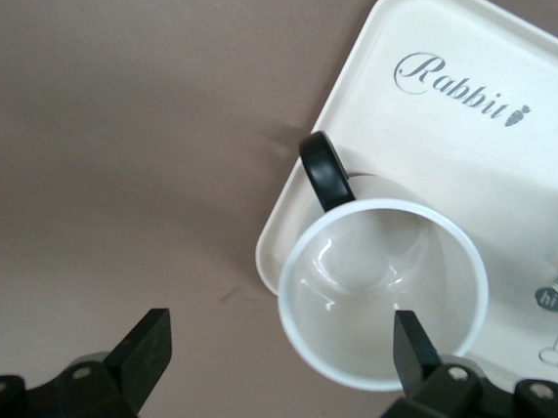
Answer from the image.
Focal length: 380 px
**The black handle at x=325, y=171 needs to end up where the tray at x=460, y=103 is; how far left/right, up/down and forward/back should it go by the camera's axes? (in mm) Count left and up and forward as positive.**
(-88, 46, 64)

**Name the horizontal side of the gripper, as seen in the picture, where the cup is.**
right

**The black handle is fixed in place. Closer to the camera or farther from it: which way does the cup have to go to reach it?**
closer

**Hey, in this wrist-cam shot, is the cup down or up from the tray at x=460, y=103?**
down

